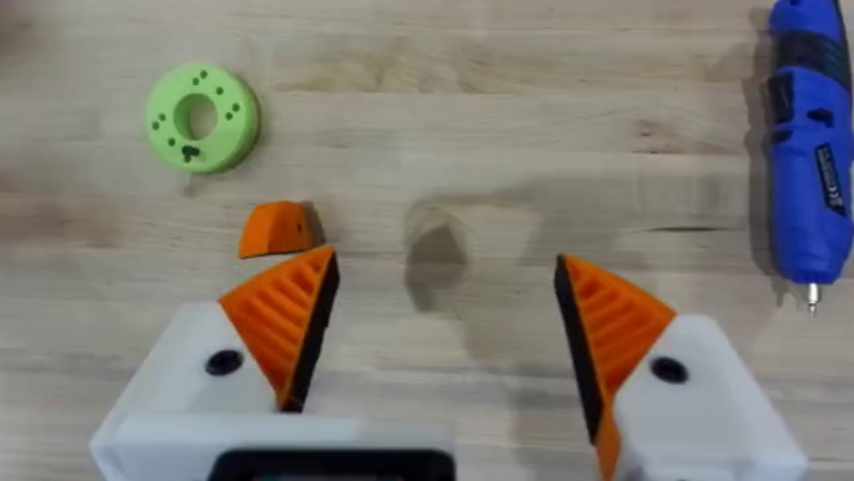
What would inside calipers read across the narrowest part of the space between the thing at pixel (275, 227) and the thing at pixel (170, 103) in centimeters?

About 6 cm

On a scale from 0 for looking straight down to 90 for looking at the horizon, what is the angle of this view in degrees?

About 6°

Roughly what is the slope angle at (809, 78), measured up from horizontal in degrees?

About 19°

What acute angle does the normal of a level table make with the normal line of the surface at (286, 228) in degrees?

About 83°

